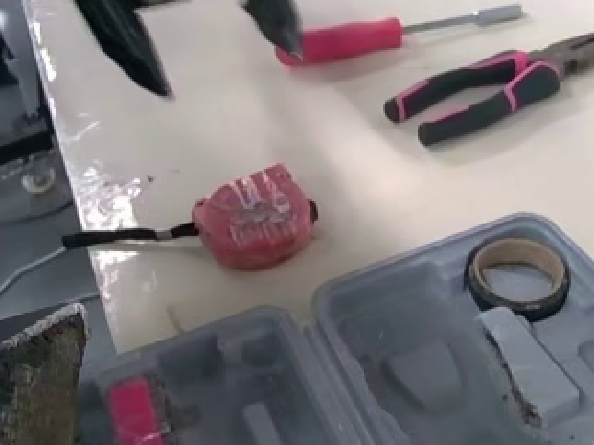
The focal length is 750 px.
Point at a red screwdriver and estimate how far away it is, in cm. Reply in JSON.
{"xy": [351, 41], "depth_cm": 50.3}
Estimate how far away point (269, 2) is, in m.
0.393
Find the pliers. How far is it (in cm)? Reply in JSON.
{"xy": [533, 75], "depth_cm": 43.6}
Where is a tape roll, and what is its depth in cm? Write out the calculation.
Location: (508, 252)
Edge pixels: (468, 262), (567, 290)
Apparent span = √((567 - 468)² + (290 - 262)²) = 103 px
Physical span ≈ 4.3 cm
Distance from the camera = focal length · physical span / apparent span = 750 · 4.3 / 103 = 31.3 cm
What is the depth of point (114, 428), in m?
0.302
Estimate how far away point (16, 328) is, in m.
0.080
